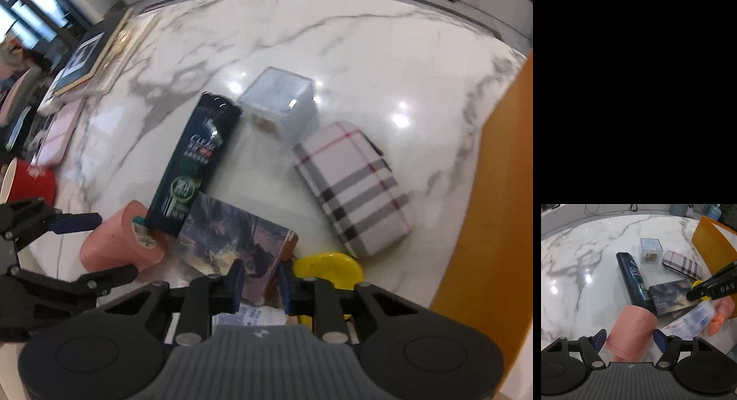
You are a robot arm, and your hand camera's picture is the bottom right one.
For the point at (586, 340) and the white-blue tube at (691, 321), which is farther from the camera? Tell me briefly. The white-blue tube at (691, 321) is further.
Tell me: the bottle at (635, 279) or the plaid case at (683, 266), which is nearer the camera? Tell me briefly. The bottle is closer.
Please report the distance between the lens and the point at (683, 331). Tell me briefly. 17 cm or so.
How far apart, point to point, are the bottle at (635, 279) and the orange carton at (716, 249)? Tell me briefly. Somewhere around 24 cm.
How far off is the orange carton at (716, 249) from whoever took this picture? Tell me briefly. Close to 22 cm.
